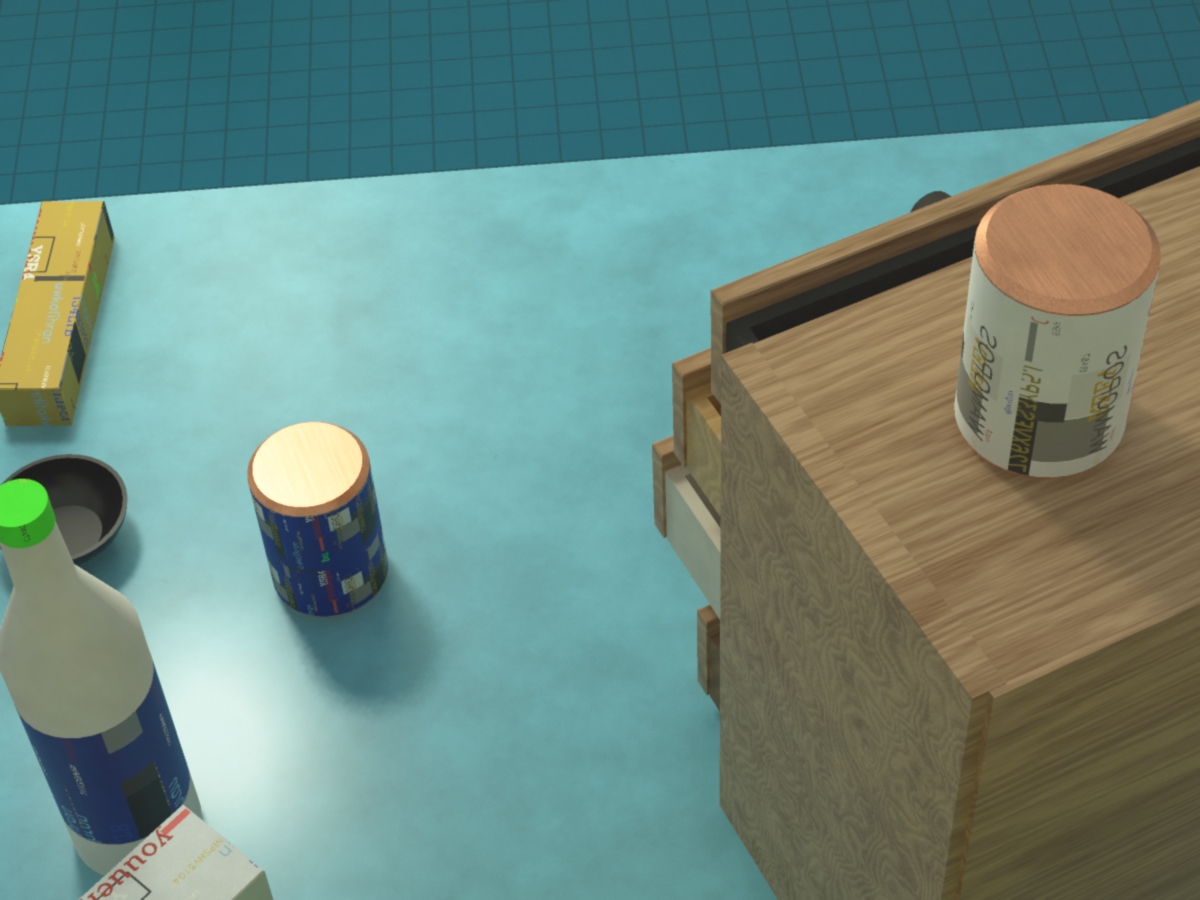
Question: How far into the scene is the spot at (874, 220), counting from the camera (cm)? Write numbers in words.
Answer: One hundred sixty-three centimetres

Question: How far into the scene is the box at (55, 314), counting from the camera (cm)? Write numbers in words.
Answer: One hundred fifty-five centimetres

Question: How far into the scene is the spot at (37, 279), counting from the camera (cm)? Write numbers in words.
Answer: One hundred fifty-seven centimetres

